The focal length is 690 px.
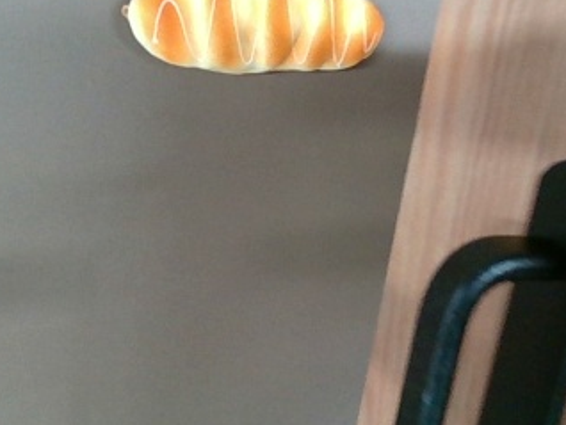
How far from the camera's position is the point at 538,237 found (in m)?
0.165

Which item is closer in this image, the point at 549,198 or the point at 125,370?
the point at 549,198

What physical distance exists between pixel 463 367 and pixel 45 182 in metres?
0.270

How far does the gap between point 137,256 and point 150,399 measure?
9.6 centimetres

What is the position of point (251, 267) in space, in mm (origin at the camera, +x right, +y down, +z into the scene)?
(-18, 34, 431)

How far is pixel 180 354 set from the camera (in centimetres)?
43.8

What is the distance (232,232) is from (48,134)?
11.5 cm

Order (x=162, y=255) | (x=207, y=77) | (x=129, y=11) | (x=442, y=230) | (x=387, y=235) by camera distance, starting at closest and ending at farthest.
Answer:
(x=442, y=230) < (x=129, y=11) < (x=207, y=77) < (x=162, y=255) < (x=387, y=235)

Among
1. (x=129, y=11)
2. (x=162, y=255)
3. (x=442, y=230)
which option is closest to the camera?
(x=442, y=230)

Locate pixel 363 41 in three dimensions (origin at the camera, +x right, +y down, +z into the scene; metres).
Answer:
(0.045, -0.094, 0.376)

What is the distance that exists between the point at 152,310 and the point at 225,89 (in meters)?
0.139

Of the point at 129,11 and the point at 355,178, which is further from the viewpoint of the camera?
the point at 355,178

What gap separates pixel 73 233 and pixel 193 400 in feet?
0.440

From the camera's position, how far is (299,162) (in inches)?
16.44

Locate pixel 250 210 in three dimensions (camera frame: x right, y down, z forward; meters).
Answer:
(-0.019, -0.001, 0.419)

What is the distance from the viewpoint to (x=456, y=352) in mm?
157

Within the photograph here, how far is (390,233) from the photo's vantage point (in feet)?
1.468

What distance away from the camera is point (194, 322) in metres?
0.433

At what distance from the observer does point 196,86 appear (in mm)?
390

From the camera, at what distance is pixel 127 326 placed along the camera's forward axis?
0.424 m

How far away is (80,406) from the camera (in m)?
0.433

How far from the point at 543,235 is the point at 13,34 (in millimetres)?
294
